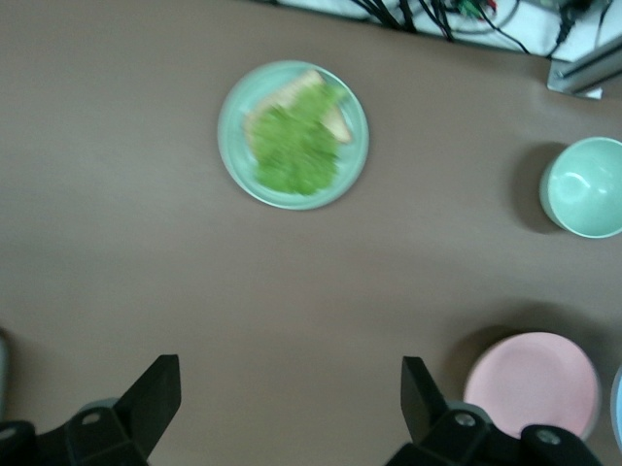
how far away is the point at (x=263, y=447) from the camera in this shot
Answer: 0.558 meters.
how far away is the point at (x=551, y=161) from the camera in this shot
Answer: 0.542 meters.
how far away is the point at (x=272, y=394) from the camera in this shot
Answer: 0.555 meters.
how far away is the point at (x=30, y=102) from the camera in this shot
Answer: 0.525 meters.
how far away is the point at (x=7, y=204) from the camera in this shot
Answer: 0.531 meters.
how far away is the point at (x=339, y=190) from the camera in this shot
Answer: 0.526 meters.
